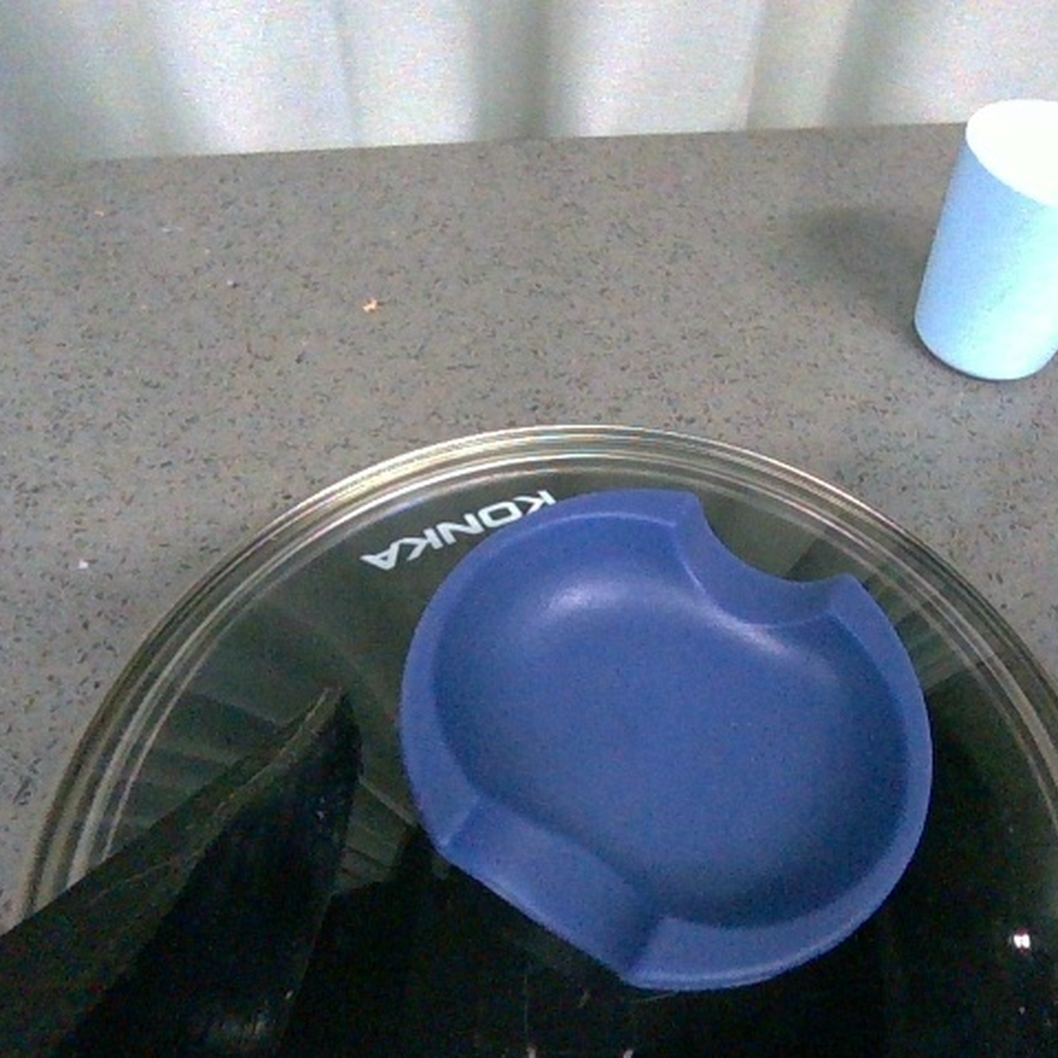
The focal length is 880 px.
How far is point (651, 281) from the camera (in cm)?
36.9
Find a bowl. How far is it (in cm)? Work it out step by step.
Position in the image: (671, 743)
Edges: (441, 584), (896, 883)
Size in pixels = √((896 − 441)² + (883 − 584)²) = 544 px
Physical size ≈ 5.9 cm
Depth = focal length × physical size ÷ size in pixels = 880 × 5.9 ÷ 544 = 9.5 cm
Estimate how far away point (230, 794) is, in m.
0.08
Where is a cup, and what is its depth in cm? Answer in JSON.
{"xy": [1003, 276], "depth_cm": 31.0}
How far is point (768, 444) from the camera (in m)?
0.32
